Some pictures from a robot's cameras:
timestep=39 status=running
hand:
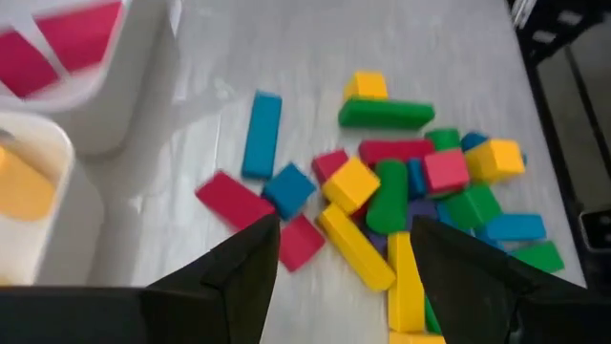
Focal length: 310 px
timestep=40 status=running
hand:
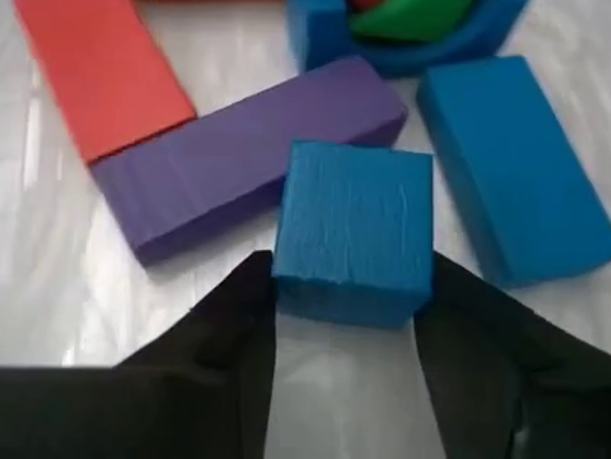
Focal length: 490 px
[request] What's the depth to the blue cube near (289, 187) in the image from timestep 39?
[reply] 9.2 inches
